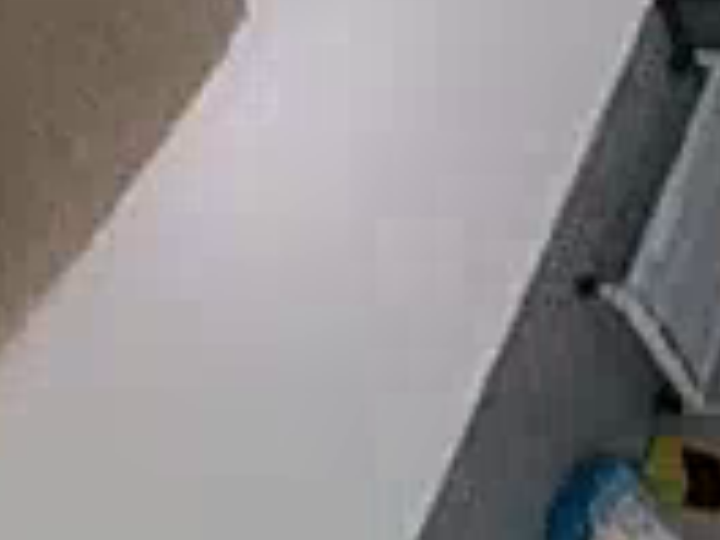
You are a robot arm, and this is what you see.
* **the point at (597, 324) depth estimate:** 2.14 meters
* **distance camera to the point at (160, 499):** 0.39 meters
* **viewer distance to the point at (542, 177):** 0.54 meters
